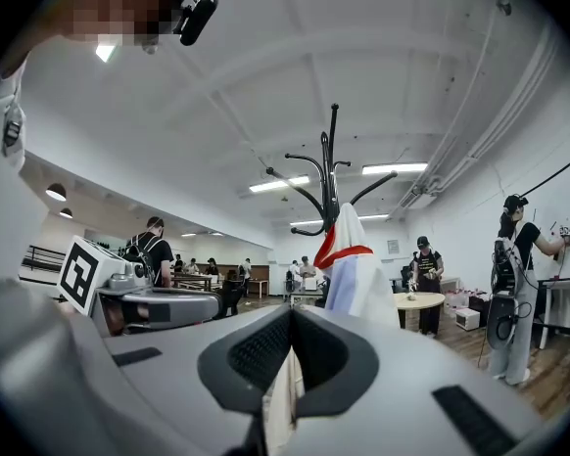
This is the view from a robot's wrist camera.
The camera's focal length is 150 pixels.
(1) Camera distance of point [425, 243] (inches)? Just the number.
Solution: 68.0
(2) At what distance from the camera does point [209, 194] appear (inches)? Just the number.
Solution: 133.6
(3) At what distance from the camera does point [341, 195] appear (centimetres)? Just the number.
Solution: 439.7
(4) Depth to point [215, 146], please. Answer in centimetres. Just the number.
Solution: 274.7
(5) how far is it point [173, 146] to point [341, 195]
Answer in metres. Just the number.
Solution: 4.542
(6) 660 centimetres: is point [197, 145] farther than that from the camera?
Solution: no
